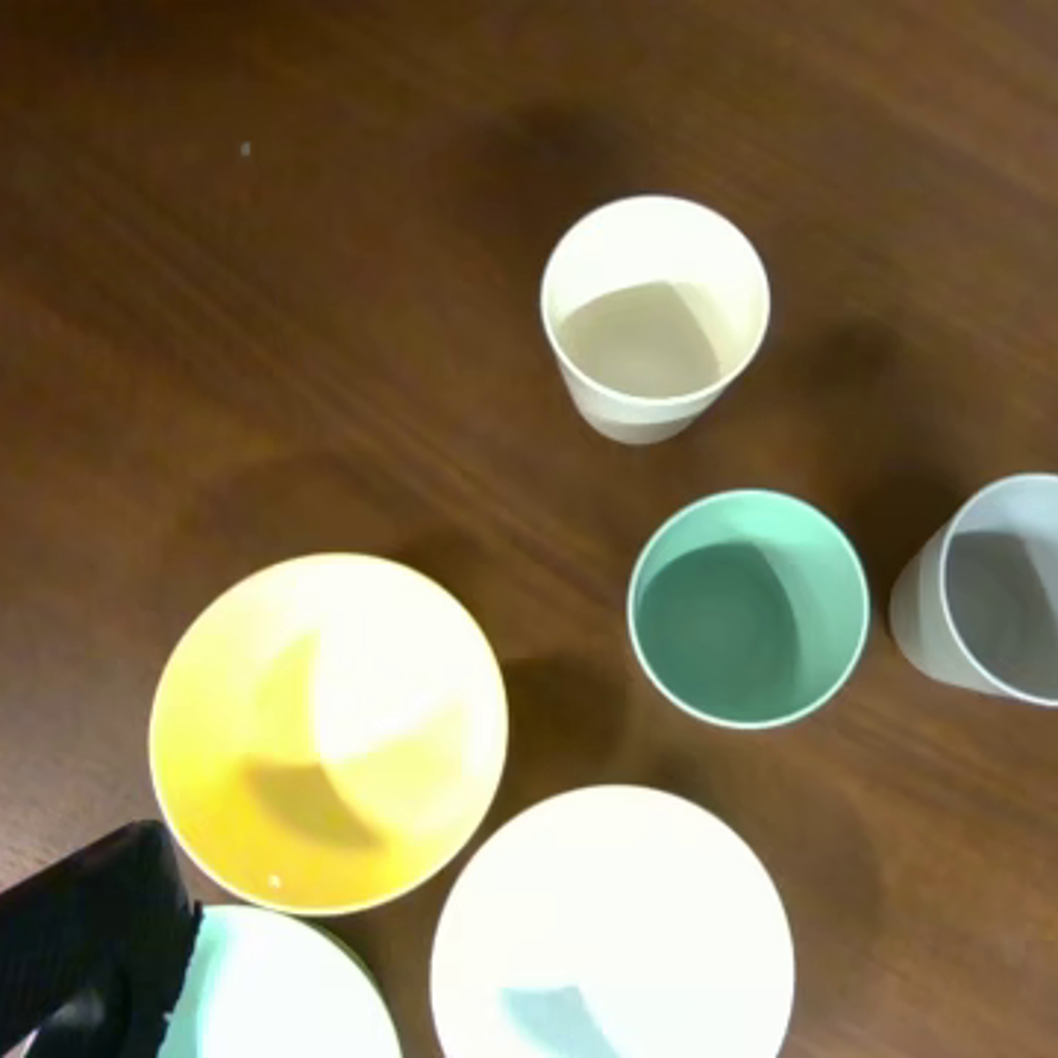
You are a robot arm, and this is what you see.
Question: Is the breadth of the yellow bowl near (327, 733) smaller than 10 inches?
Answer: yes

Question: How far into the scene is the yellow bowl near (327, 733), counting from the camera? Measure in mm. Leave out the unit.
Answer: 367

